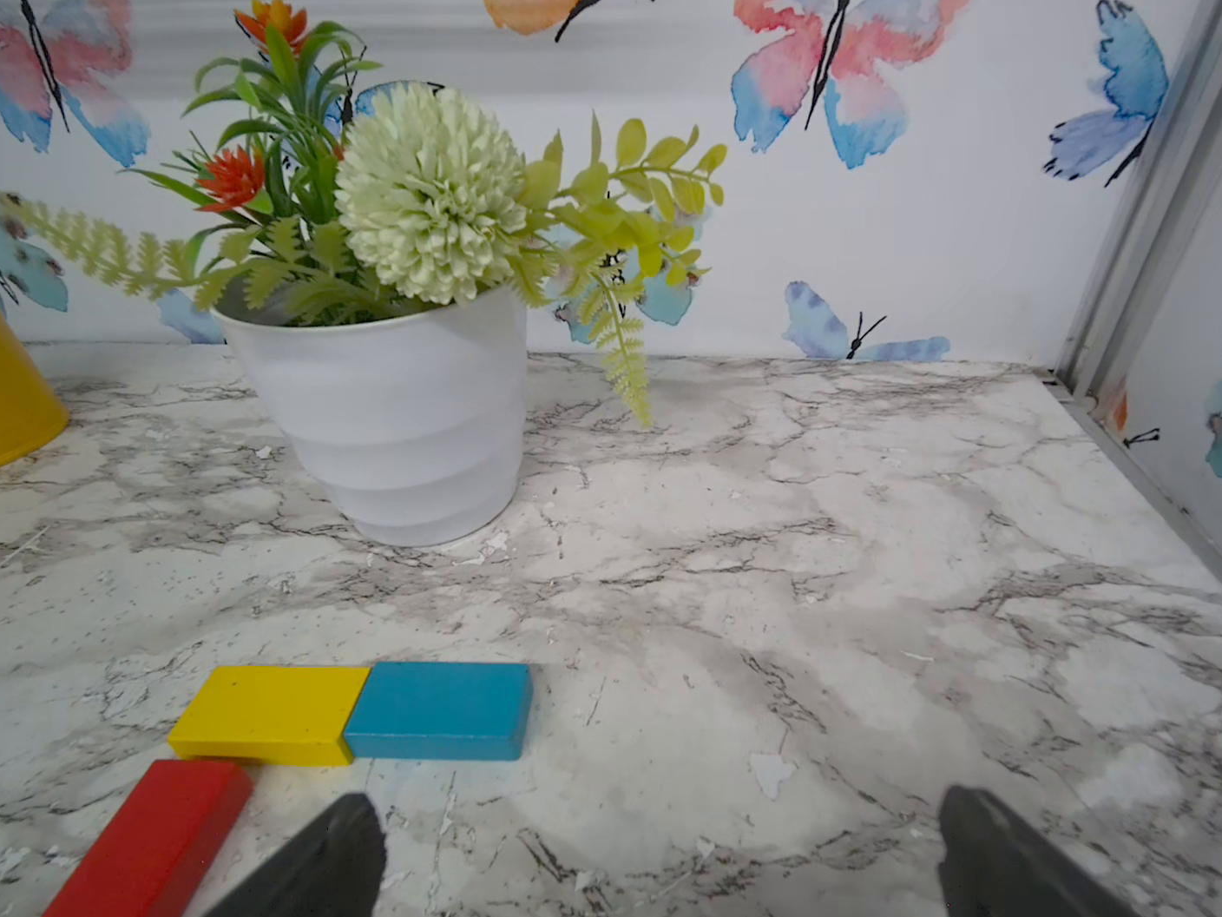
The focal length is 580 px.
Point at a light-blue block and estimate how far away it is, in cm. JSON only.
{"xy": [432, 710], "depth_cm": 20.8}
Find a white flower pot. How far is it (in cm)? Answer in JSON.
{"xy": [397, 403], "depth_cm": 23.1}
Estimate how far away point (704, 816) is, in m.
0.194
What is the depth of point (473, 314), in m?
0.227
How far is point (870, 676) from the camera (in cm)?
23.5
